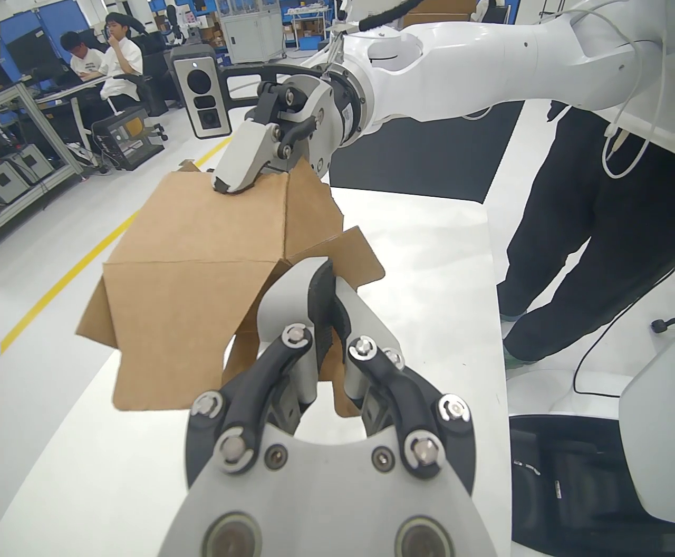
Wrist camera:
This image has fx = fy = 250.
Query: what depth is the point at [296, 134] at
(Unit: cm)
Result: 16.3
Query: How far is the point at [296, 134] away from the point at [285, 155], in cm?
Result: 1.6
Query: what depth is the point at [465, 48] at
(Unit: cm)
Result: 22.1
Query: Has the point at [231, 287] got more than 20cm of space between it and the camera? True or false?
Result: False.
